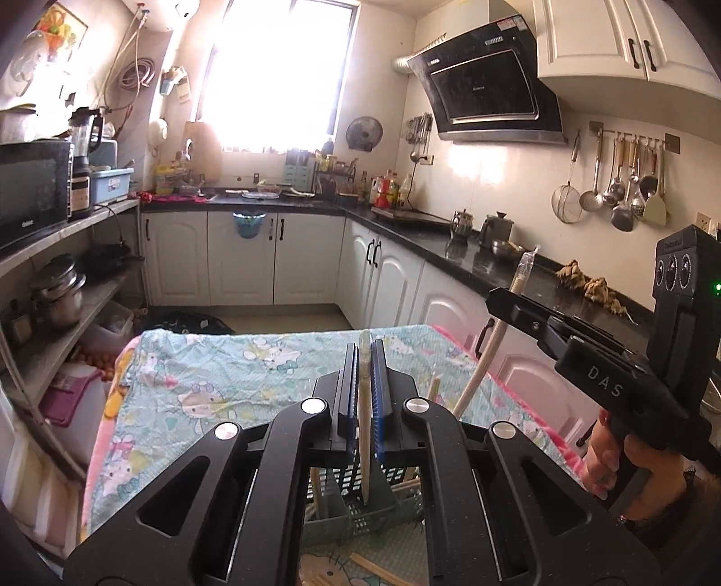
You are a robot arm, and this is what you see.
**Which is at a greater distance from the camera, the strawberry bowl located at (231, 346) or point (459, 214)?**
Not visible.

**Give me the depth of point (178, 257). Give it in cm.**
~136 cm.

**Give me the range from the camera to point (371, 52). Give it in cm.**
~172 cm.

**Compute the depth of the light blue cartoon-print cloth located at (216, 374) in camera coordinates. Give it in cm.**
~45 cm.

